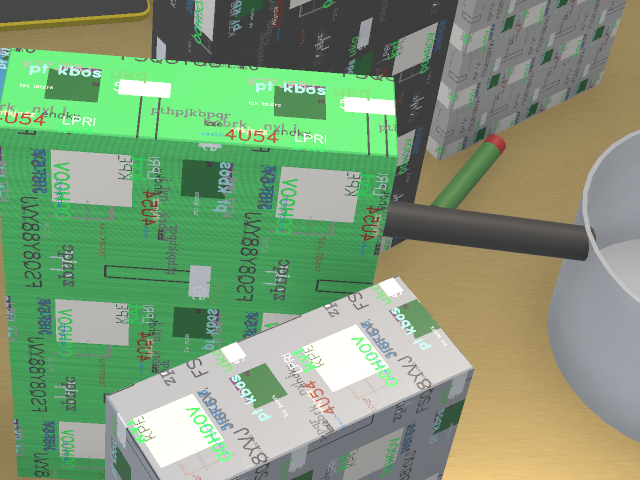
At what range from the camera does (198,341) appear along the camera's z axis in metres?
0.82

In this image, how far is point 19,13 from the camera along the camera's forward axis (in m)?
1.19

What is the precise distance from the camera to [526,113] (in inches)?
46.31

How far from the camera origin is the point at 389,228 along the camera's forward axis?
0.91m

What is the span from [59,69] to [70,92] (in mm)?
17

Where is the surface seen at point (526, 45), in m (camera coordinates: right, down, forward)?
(0.149, -0.140, 1.109)

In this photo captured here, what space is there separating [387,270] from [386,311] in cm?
31.5

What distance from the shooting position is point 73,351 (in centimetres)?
83.0

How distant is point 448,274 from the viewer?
1.07 m

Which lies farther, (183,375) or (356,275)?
(356,275)

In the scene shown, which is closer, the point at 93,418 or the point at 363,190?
the point at 363,190

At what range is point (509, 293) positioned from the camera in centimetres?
106.0

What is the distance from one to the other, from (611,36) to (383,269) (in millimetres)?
278

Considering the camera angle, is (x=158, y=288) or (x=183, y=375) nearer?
(x=183, y=375)

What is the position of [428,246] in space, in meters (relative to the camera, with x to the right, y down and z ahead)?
(0.076, 0.005, 1.082)

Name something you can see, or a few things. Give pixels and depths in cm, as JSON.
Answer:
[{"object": "box", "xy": [171, 222], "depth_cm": 75.5}]

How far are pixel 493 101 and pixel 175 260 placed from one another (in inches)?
16.72

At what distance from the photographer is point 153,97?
73.1 centimetres
